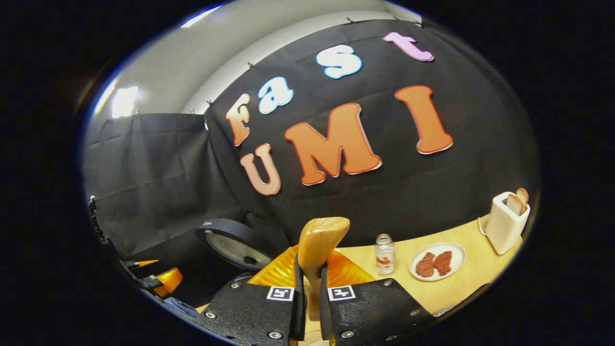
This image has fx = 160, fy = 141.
* **depth difference (pixel 254,240 farther than the wooden spoon seen at 318,245):** 19.8 centimeters
* **pixel 266,110 camera range:** 76.8 centimeters
* **depth at pixel 336,124:** 60.4 centimeters
